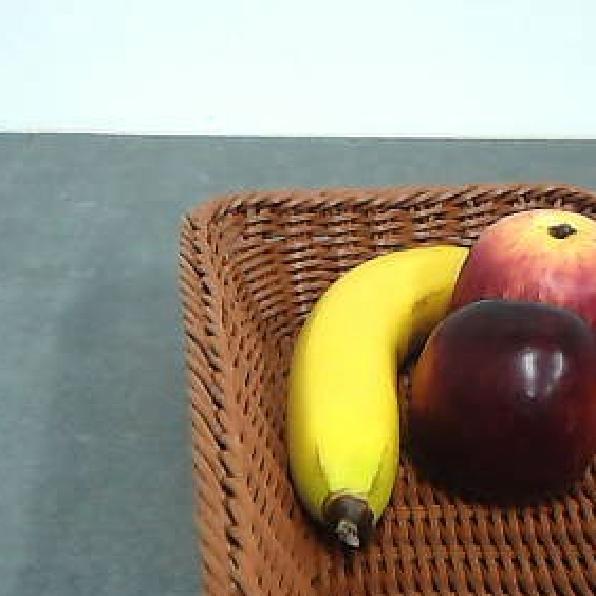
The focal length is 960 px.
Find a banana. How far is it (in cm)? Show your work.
Location: (383, 305)
Opposite edges: (292, 360), (397, 393)
Span in the image = √((397 − 292)² + (393 − 360)²) = 110 px
Actual span ≈ 3.9 cm
Distance = focal length × actual span ÷ span in the image = 960 × 3.9 ÷ 110 = 34.0 cm
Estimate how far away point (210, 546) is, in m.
0.23
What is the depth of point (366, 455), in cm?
28.7
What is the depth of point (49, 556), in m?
0.31
